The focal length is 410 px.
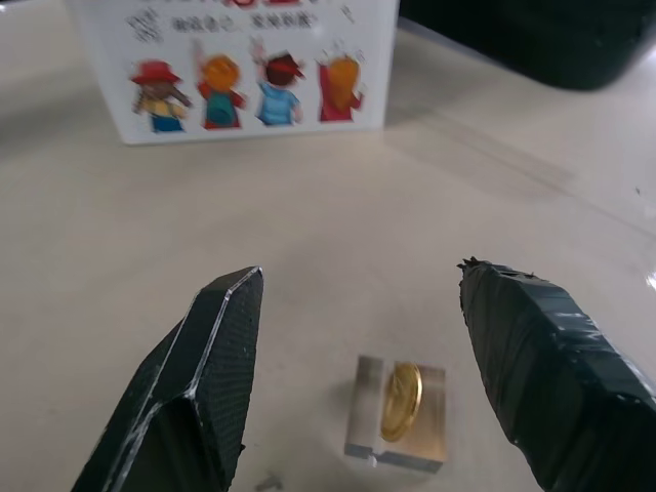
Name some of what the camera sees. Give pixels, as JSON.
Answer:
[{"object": "small clear block", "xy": [425, 432]}]

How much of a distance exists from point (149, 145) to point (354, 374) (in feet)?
0.62

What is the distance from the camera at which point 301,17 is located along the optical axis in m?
0.20

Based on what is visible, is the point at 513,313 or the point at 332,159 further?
the point at 332,159

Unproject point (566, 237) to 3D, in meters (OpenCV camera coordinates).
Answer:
(0.120, -0.005, 0.196)

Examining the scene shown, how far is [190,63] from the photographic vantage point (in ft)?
0.70

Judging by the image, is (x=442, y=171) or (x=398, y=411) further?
(x=442, y=171)

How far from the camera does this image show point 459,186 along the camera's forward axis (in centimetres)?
22.4

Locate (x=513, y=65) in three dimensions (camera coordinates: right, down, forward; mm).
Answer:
(149, -142, 308)

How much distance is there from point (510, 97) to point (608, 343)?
27.0 centimetres

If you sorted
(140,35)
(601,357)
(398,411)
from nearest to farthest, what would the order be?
(601,357) < (398,411) < (140,35)

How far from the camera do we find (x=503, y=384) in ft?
0.25

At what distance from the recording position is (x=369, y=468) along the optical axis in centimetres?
12.7

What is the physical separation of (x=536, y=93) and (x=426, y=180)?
13.7 cm

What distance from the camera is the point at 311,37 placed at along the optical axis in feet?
0.68

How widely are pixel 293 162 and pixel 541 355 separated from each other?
0.19m

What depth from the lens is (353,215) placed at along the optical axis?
0.21 m

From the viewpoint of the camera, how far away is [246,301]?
0.09 metres
